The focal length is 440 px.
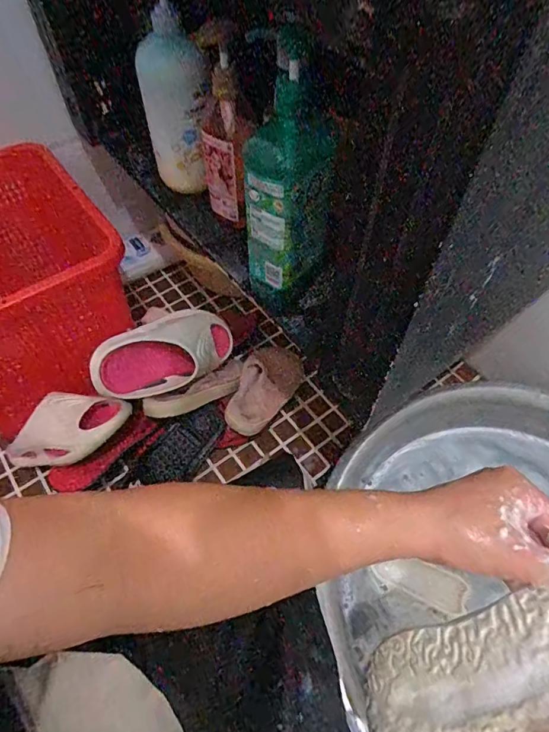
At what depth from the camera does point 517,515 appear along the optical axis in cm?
28.2

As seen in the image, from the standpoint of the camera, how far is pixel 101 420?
69.6cm

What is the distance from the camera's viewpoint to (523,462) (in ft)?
2.438

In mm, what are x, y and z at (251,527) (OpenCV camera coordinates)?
(-14, 102, 279)

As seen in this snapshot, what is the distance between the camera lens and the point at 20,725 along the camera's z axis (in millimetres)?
245

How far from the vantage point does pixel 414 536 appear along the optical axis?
28.4 cm

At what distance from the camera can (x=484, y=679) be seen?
306 mm

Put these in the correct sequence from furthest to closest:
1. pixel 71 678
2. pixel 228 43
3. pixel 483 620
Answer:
pixel 228 43, pixel 483 620, pixel 71 678

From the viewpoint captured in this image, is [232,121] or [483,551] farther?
[232,121]

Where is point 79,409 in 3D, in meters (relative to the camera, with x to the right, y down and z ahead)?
(-0.314, 0.069, 0.709)

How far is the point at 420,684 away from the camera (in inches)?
13.48

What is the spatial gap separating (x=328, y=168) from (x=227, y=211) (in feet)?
0.741

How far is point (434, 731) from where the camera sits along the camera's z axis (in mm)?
317

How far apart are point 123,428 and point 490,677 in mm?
590

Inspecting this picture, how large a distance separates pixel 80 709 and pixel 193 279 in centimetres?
88.2

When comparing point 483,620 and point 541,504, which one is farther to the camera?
point 483,620

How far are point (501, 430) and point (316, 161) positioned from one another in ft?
1.852

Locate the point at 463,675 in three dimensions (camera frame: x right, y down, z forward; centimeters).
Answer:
(13.7, 22.5, 32.0)

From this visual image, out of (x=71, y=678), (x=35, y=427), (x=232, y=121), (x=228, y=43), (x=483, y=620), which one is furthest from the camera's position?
(x=35, y=427)

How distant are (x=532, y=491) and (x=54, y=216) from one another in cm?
57.3

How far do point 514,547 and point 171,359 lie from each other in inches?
23.06

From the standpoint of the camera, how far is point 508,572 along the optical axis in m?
0.271
